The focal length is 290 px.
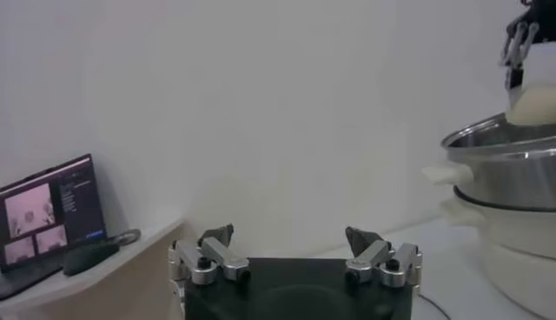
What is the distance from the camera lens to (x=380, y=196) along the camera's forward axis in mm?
709

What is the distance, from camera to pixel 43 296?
46.5cm

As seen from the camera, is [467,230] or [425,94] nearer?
[467,230]

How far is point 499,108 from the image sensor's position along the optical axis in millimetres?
648

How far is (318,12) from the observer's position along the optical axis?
676 mm

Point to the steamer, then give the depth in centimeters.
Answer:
(508,183), 30.5 centimeters

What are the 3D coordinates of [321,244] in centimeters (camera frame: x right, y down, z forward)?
(11.2, 20.8, 74.7)

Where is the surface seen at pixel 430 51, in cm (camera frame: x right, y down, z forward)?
(34.9, -25.8, 65.1)

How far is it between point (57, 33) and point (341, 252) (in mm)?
966

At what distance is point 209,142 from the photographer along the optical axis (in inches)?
30.04

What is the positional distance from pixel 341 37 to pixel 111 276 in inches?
36.57

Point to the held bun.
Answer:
[532, 104]

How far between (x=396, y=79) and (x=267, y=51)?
12.49 inches

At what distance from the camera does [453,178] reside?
0.351m

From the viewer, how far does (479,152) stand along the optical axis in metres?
0.321

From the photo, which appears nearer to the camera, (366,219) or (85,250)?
(85,250)

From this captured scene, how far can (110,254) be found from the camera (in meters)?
0.576

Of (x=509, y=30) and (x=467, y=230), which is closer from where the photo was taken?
(x=509, y=30)

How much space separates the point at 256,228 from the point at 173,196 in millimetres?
251
